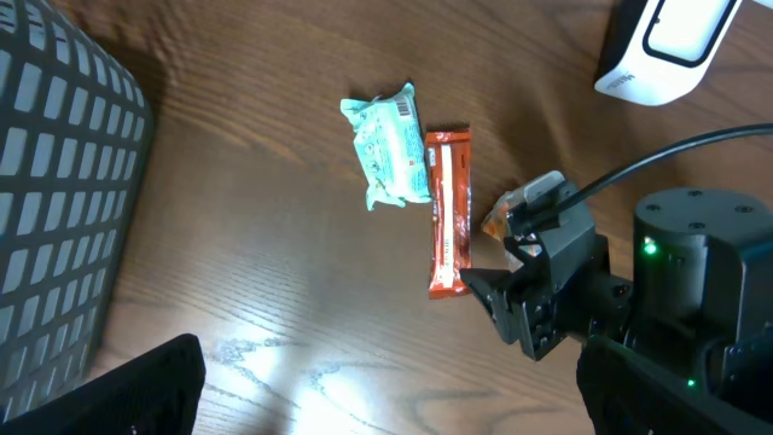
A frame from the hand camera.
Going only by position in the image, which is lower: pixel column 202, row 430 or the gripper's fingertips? In the image, pixel column 202, row 430 appears lower than the gripper's fingertips.
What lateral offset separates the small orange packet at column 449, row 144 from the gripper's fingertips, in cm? About 6.4 centimeters right, I think.
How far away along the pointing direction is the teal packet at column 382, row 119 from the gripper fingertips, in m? Approx. 0.318 meters.
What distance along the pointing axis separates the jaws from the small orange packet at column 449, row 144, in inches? 13.1 inches along the approach axis.
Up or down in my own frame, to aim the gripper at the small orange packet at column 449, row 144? Go down.
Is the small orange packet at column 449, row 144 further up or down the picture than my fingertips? In the picture, the small orange packet at column 449, row 144 appears further up.
